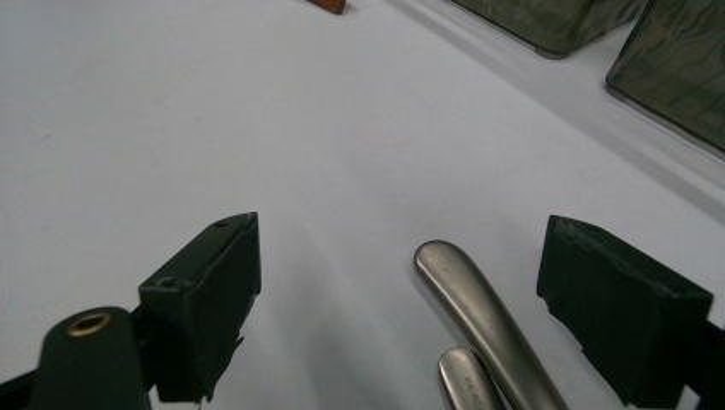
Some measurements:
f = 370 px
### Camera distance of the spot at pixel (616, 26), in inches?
7.9

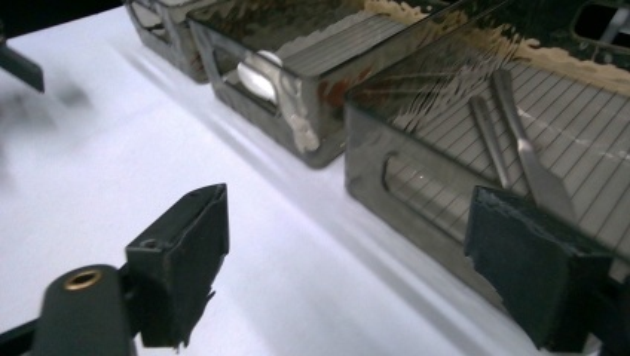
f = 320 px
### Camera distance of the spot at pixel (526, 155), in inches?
9.1

